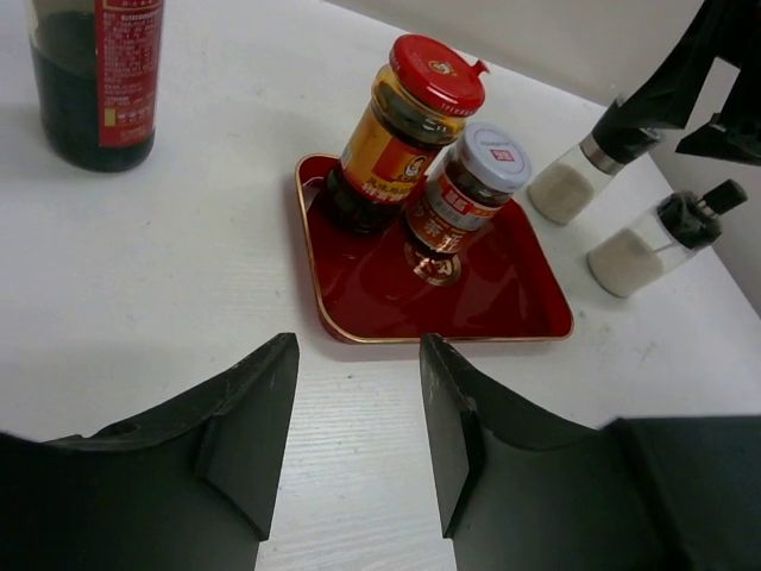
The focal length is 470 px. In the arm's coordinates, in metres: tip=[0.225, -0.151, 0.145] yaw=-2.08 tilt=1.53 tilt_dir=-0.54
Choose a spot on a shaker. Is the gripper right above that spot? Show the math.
Shaker: at (572, 183)
Going straight down, the gripper lands at: (250, 460)
Error right in the picture ≈ 0.276 m
Error up in the picture ≈ 0.300 m
Picture right, in the arm's axes = (cos(yaw), sin(yaw)) = (cos(-2.08), sin(-2.08)) = (-0.487, -0.873)
Picture up, in the arm's axes = (-sin(yaw), cos(yaw)) = (0.873, -0.487)
Move = error right × picture right + error up × picture up = 0.276 × (-0.487, -0.873) + 0.300 × (0.873, -0.487) = (0.127, -0.387) m
New position = tip + move = (0.225, -0.151) + (0.127, -0.387) = (0.352, -0.538) m
Distance to move = √(0.127² + (-0.387)²) = 0.407 m
Lined up (within 0.02 m)? 0.407 ≥ 0.02, so no
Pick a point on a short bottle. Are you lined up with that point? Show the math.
Short bottle: at (648, 249)
Going straight down, the gripper lands at: (250, 460)
Error right in the picture ≈ 0.335 m
Error up in the picture ≈ 0.221 m
Picture right, in the arm's axes = (cos(yaw), sin(yaw)) = (cos(-2.08), sin(-2.08)) = (-0.487, -0.873)
Picture up, in the arm's axes = (-sin(yaw), cos(yaw)) = (0.873, -0.487)
Move = error right × picture right + error up × picture up = 0.335 × (-0.487, -0.873) + 0.221 × (0.873, -0.487) = (0.030, -0.400) m
New position = tip + move = (0.225, -0.151) + (0.030, -0.400) = (0.255, -0.551) m
Distance to move = √(0.030² + (-0.400)²) = 0.401 m
Lined up (within 0.02 m)? 0.401 ≥ 0.02, so no
